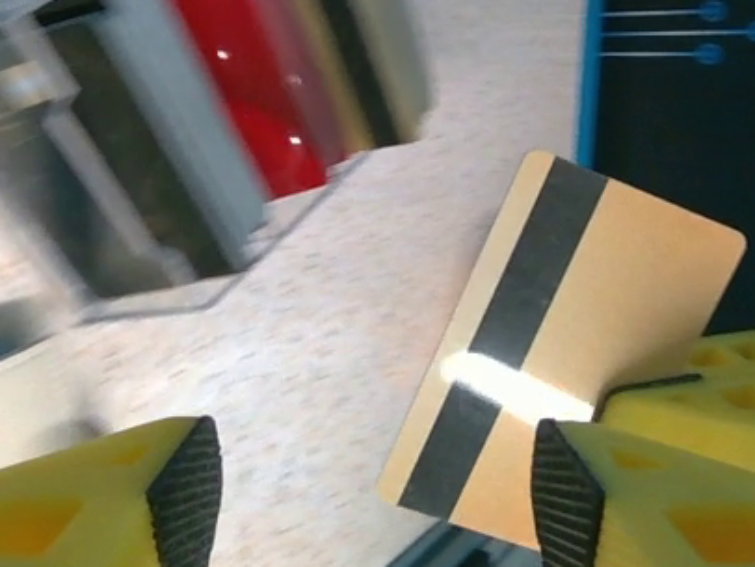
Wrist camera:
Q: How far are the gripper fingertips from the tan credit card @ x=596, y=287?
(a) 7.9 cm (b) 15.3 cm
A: (a)
